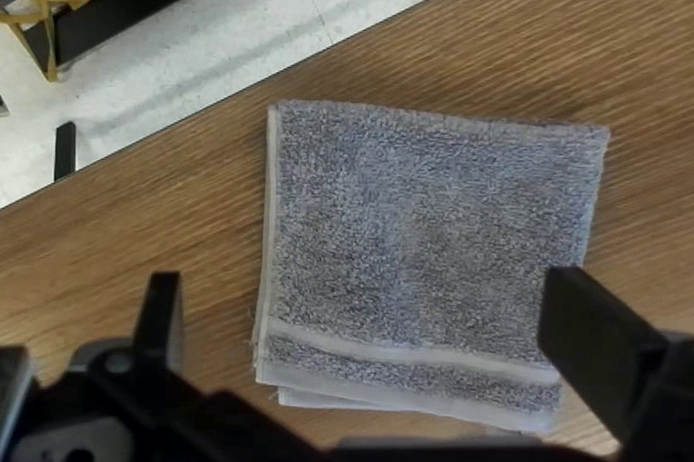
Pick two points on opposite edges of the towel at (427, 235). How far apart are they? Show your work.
True size ≈ 17.2 cm
Edges: (412, 409), (439, 114)
Size in pixels = √((439 - 412)² + (409 - 114)²) = 296 px
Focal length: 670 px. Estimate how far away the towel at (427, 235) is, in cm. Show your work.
Distance from the camera = focal length · true size / size in pixels = 670 · 17.2 / 296 = 38.9 cm
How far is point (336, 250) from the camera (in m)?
0.376
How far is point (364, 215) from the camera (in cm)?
36.7
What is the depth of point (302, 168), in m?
0.362
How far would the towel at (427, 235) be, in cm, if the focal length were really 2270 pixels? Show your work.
Distance from the camera = focal length · true size / size in pixels = 2270 · 17.2 / 296 = 131.9 cm
